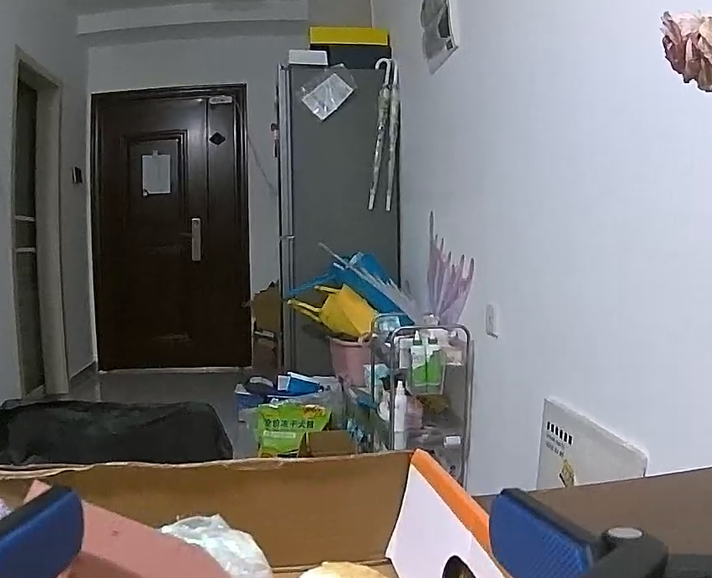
<question>How far away from the viewer does the spot at pixel x=38, y=226 sit, in cm? Number only.</question>
<answer>353</answer>
<question>How far do you reckon the spot at pixel x=371, y=436 is from the spot at pixel x=146, y=281, in cm? Number only.</question>
<answer>289</answer>
<question>Identify whichever of the spot at pixel x=273, y=278 and the spot at pixel x=340, y=266 lies farther from the camera.</question>
<answer>spot at pixel x=273, y=278</answer>
<question>Which has the larger distance to the camera, the spot at pixel x=371, y=436 or the spot at pixel x=123, y=18?</question>
<answer>spot at pixel x=123, y=18</answer>
<question>Can you tell how far the spot at pixel x=146, y=281 is from the camera, in cm? Number only.</question>
<answer>444</answer>
<question>Distance of the spot at pixel x=13, y=492 from the lens, in cm? Number only.</question>
<answer>29</answer>
<question>how far away is the spot at pixel x=340, y=266 from the spot at pixel x=38, y=226
Measure in cm. Number only.</question>
<answer>216</answer>
<question>Say how far the spot at pixel x=273, y=278 is from the spot at pixel x=123, y=18. Measure in cm. Number only.</question>
<answer>224</answer>
